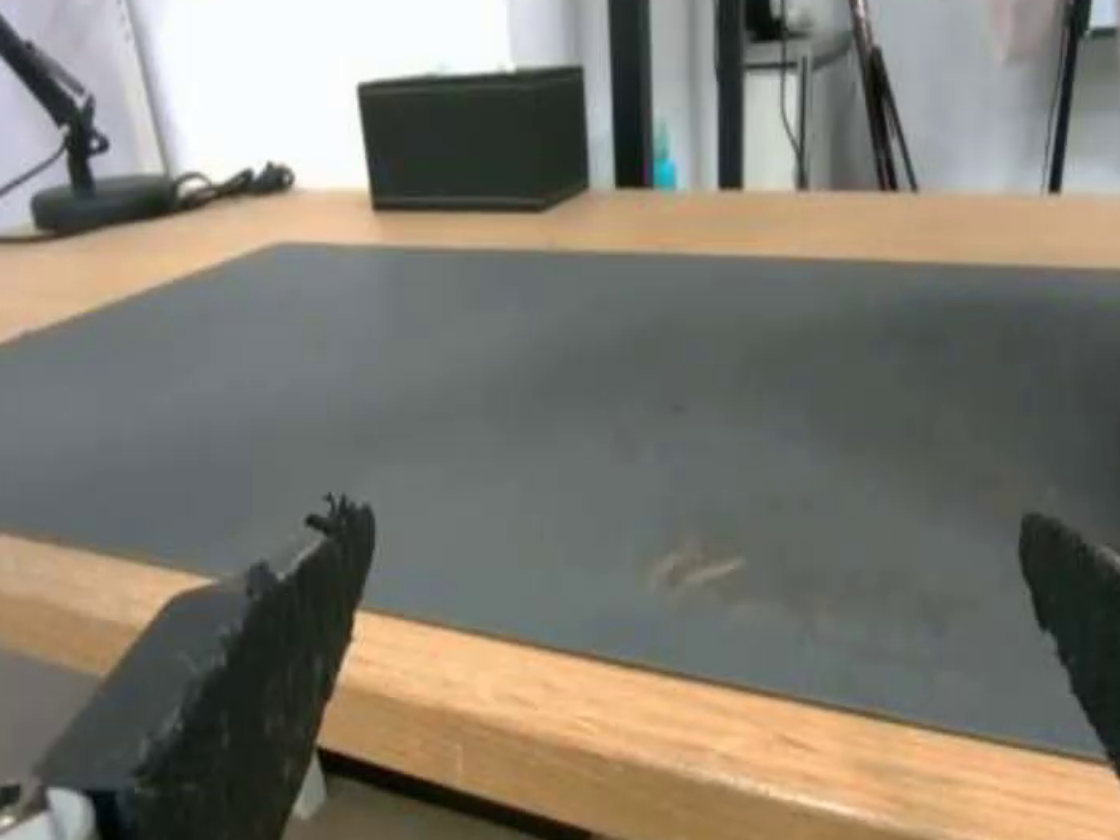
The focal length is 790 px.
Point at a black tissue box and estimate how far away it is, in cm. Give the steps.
Location: (476, 140)
Opposite edges: (366, 150), (585, 136)
Size in the image = sqrt((585 - 366)^2 + (150 - 136)^2) = 219 px
Physical size: about 22.4 cm
Distance = focal length * physical size / size in the image = 790 * 22.4 / 219 = 80.8 cm
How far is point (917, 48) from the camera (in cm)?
264.7
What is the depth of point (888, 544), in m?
0.272
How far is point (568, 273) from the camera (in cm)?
56.6
